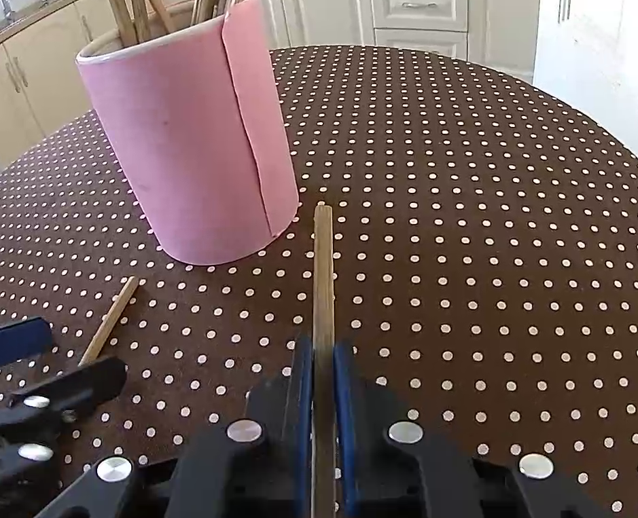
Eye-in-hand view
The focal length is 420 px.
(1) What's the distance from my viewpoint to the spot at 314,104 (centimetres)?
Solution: ~29 cm
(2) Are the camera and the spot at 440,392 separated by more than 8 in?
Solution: no
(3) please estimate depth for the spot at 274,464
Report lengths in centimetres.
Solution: ~7 cm
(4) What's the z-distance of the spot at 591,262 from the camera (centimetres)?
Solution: ~16 cm
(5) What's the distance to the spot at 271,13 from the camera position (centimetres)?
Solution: ~163 cm
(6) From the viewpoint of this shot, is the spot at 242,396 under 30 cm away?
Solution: yes
